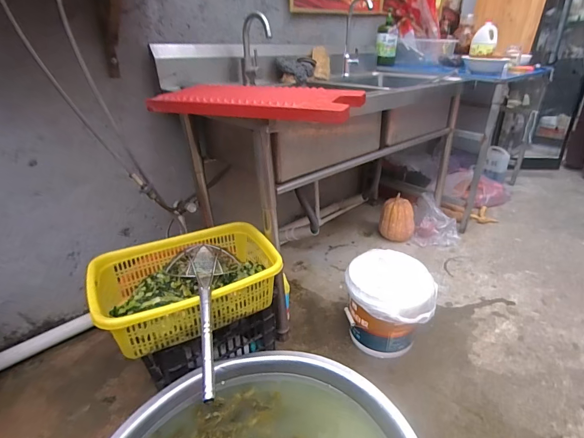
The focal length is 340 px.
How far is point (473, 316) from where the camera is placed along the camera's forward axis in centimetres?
121.7

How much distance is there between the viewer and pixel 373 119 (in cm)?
117.6

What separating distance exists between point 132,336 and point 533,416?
104.4 cm

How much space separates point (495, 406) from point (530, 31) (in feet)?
7.089

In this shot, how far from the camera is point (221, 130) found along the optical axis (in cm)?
122.5

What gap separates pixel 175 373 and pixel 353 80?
1434 mm

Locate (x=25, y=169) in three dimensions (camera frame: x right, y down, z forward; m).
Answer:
(-0.752, -0.142, 1.050)

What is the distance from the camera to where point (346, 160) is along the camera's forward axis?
1.136 meters

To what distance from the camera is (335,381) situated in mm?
855

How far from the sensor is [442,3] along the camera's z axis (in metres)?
2.125

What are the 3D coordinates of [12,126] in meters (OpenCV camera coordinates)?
(-0.761, -0.254, 1.017)

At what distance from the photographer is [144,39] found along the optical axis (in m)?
1.118

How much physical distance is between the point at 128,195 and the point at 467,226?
5.127 ft

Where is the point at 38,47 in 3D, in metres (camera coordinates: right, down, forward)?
(-0.581, -0.398, 0.850)

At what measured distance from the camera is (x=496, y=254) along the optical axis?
60.48 inches

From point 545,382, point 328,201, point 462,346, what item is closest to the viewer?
point 545,382

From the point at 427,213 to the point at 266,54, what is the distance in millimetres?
1049

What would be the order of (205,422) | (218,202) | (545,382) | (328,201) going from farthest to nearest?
(328,201), (218,202), (545,382), (205,422)

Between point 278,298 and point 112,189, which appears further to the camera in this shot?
point 112,189

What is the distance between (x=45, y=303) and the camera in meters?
1.187

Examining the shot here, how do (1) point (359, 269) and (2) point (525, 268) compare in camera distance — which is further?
(2) point (525, 268)

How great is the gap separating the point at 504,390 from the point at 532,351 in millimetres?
207
